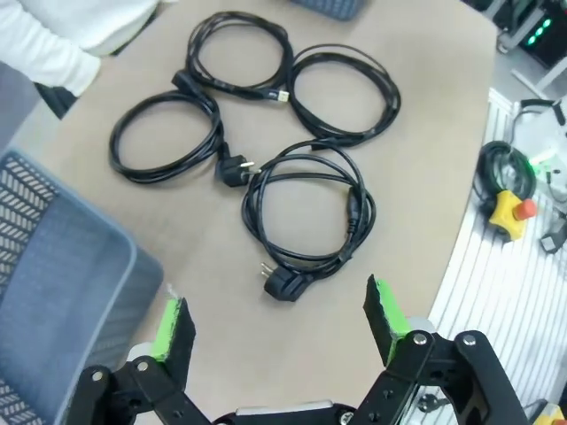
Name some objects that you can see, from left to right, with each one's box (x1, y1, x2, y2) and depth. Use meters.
- blue plastic basket: [0, 151, 163, 425]; 0.336 m
- coiled black cable: [109, 90, 224, 184]; 0.394 m
- coiled black cable: [186, 12, 293, 102]; 0.422 m
- coiled black cable: [242, 141, 376, 301]; 0.347 m
- coiled black cable: [286, 43, 401, 148]; 0.456 m
- coiled black cable: [473, 141, 537, 215]; 0.597 m
- yellow emergency stop button: [489, 190, 537, 241]; 0.527 m

